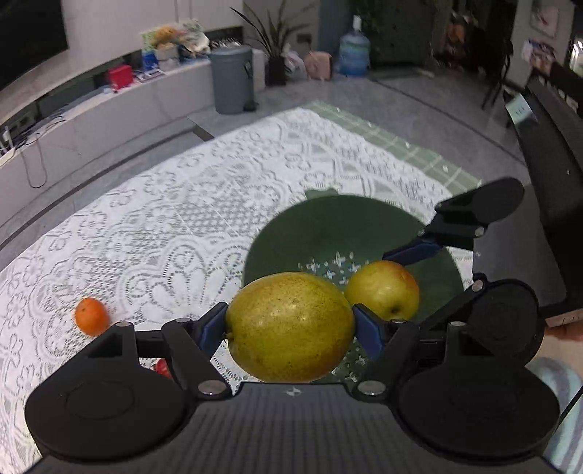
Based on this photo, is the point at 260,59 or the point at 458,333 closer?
the point at 458,333

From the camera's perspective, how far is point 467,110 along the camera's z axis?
1851 millimetres

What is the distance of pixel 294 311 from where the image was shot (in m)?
0.116

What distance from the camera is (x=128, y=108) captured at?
1176mm

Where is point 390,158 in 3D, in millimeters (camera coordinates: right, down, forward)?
(180, -159, 469)

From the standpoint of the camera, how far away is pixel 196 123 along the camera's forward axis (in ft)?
4.624

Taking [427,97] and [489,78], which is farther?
[489,78]

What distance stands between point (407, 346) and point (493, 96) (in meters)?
3.425

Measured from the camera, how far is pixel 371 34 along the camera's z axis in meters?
1.882

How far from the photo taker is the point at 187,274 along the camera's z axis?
1.002 feet

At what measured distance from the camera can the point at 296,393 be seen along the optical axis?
0.192ft

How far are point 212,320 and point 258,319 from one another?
0.021 meters

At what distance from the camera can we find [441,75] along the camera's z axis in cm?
264.3

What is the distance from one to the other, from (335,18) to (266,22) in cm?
81.5

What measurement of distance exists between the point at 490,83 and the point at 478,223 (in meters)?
5.044

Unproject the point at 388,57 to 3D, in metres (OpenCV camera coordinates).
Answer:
(0.981, -1.913, 2.188)

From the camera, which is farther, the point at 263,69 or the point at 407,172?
the point at 263,69

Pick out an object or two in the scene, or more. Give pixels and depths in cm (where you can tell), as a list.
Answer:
- green strainer bowl (328, 226): 28.2 cm
- large yellow-green pear (290, 326): 11.3 cm
- grey bin (231, 78): 129.4 cm
- dark chair (507, 54)
- white lace cloth (182, 204)
